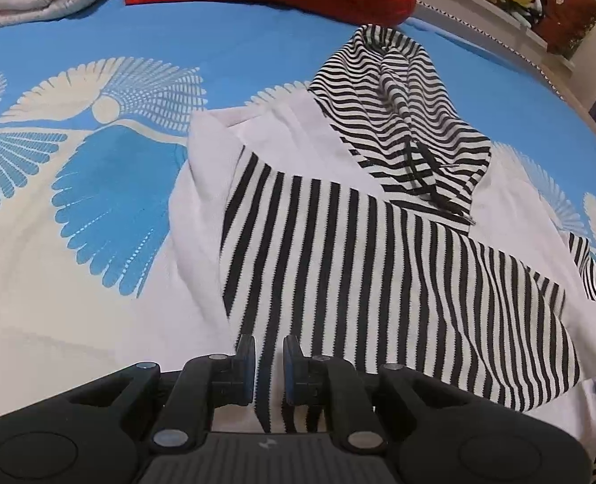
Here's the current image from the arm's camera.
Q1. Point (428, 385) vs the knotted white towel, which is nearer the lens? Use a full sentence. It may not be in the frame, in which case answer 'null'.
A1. null

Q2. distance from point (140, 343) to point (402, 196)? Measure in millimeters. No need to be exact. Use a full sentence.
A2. The 3D distance between point (140, 343) and point (402, 196) comes to 245 mm.

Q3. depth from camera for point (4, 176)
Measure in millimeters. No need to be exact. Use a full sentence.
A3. From where the picture was taken, point (4, 176) is about 216 mm away.

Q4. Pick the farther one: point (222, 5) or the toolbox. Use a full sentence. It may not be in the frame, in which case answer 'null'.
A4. null

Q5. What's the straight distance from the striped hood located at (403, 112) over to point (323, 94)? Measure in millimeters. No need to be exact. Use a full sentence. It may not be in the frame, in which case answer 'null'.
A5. The distance from the striped hood located at (403, 112) to point (323, 94) is 94 mm.

